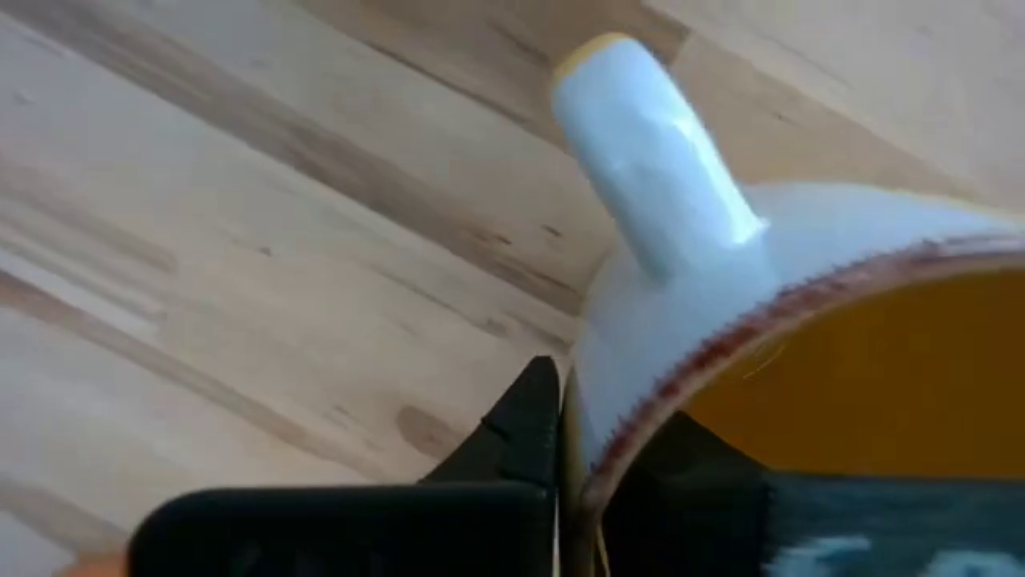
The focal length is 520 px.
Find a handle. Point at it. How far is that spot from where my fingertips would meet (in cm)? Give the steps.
Where the fingertips would meet: pixel (572, 377), depth ~ 10.9 cm
Handle: pixel (643, 145), depth ~ 6.7 cm
Ahead = object depth - fingertip depth = 6.7 - 10.9 = -4.2 cm
Right of the fingertips ~ 0.5 cm
Down from the fingertips ~ -3.7 cm
Total distance = sqrt(ahead**2 + right**2 + down**2) = sqrt((-4.2)**2 + 0.5**2 + (-3.7)**2) = 5.6 cm
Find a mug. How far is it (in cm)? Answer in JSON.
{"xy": [806, 306], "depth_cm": 5.7}
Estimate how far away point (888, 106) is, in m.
0.137
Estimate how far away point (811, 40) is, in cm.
13.5
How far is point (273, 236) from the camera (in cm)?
17.1
